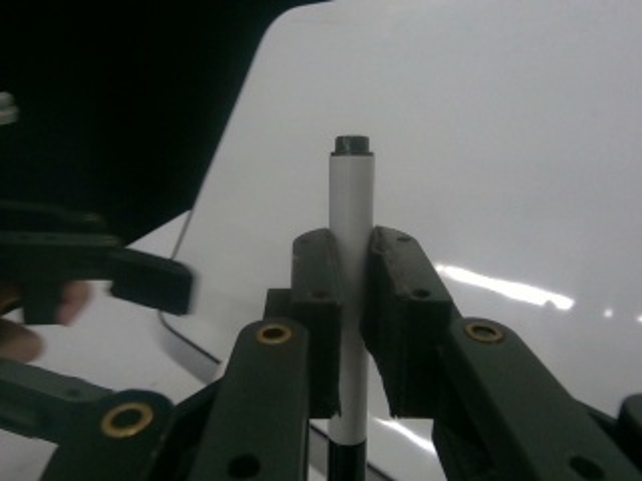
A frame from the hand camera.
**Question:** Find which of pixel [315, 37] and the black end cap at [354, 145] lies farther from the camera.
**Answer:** Pixel [315, 37]

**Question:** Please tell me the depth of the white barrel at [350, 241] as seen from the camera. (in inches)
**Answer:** Roughly 4.2 in

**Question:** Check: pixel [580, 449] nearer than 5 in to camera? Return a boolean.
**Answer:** True

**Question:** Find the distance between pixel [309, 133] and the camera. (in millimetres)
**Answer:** Roughly 320 mm

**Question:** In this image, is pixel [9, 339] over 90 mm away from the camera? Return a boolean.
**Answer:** True

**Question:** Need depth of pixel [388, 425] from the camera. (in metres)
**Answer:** Roughly 0.225 m

